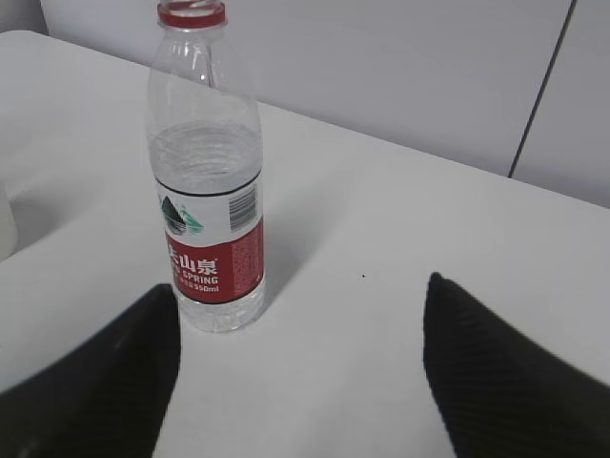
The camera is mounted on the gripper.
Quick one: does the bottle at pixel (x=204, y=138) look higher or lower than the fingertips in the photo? The bottle at pixel (x=204, y=138) is higher in the photo.
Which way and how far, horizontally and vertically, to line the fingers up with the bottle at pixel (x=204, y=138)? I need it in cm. Move the gripper 4.6 cm left and 1.0 cm up.
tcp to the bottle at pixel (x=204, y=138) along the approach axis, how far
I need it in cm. It's 12.9 cm.
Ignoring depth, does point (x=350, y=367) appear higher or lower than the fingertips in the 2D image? In the 2D image, point (x=350, y=367) appears lower than the fingertips.
